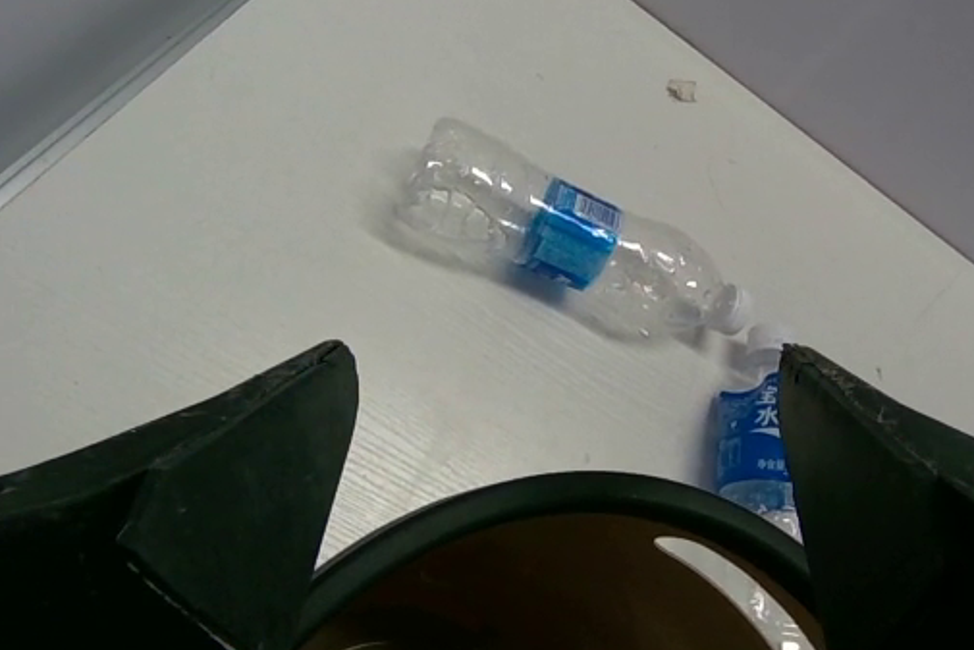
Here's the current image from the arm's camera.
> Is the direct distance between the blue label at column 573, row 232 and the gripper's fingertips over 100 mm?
Yes
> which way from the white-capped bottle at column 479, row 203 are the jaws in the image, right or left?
Right
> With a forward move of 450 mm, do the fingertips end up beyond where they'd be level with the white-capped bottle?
Yes
